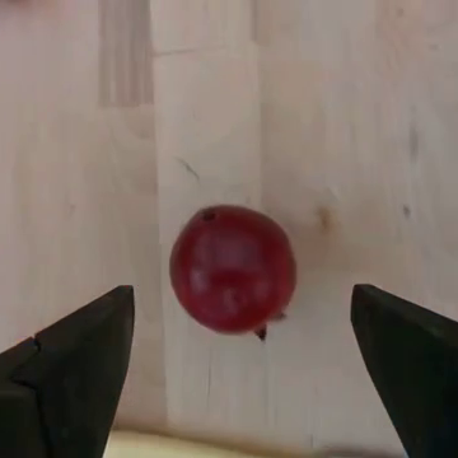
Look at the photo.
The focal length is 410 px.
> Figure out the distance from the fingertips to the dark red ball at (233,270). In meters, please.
0.031 m
